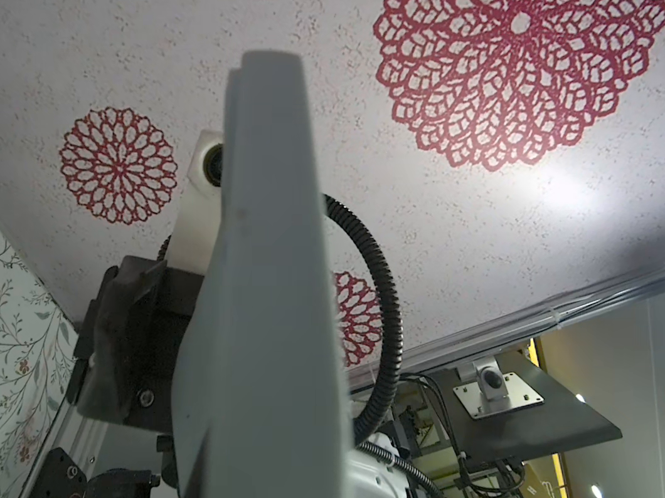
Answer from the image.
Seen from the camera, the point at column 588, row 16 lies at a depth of 59.3 centimeters.
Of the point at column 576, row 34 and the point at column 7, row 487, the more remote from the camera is the point at column 576, row 34.
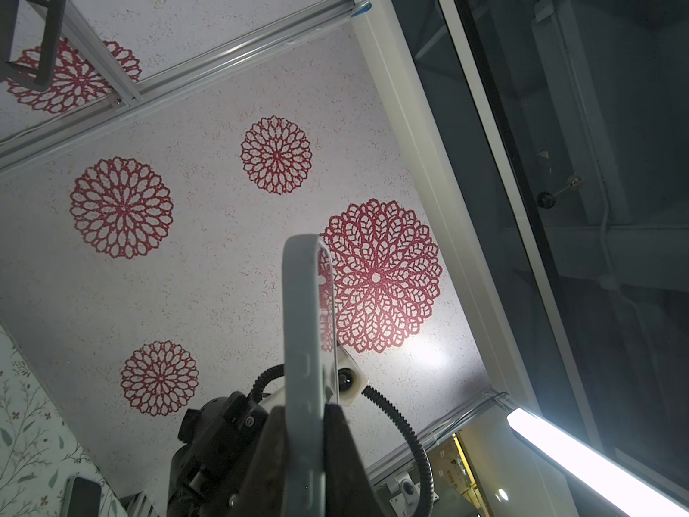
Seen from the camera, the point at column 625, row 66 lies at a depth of 184.6 centimeters.
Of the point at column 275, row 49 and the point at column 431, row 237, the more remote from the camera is the point at column 431, row 237.
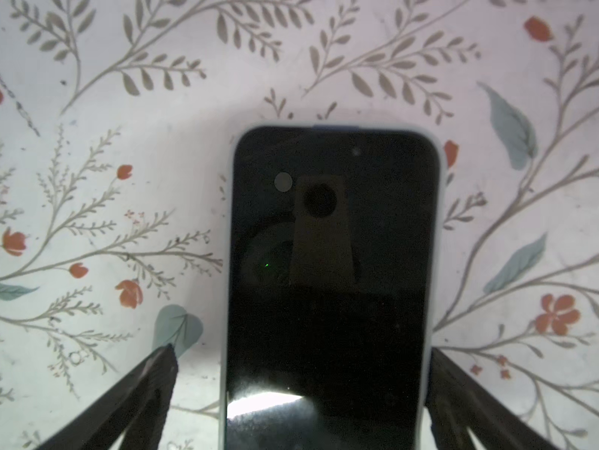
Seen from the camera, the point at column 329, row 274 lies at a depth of 9.0 centimeters.
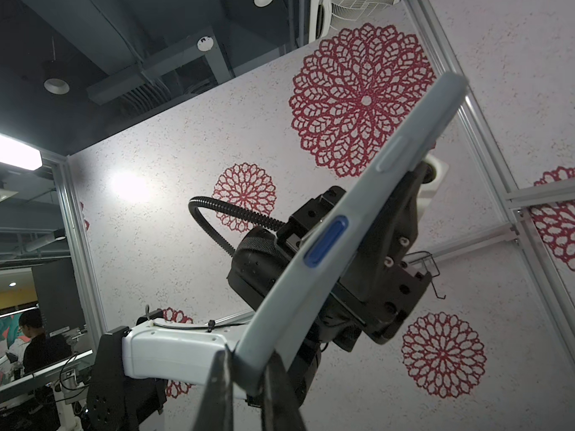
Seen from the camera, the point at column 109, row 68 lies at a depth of 231.8 centimeters.
